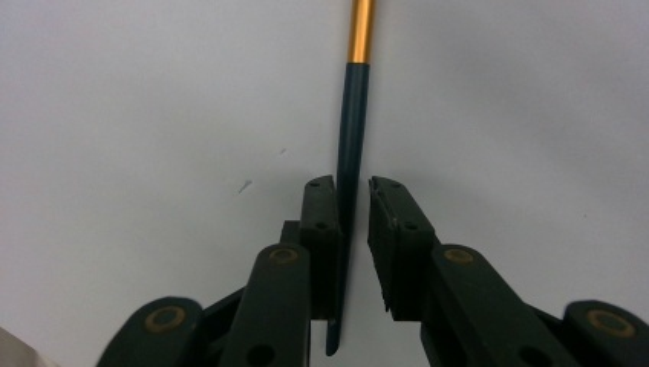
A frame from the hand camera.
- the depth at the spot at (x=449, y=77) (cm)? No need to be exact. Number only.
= 11
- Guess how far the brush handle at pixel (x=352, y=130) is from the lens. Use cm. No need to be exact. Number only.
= 10
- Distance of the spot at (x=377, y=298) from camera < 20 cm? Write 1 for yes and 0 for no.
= 1
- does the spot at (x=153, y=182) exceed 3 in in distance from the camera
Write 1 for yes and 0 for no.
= 1
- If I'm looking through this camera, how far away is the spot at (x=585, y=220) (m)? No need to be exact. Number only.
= 0.11
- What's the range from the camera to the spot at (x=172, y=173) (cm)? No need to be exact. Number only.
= 12
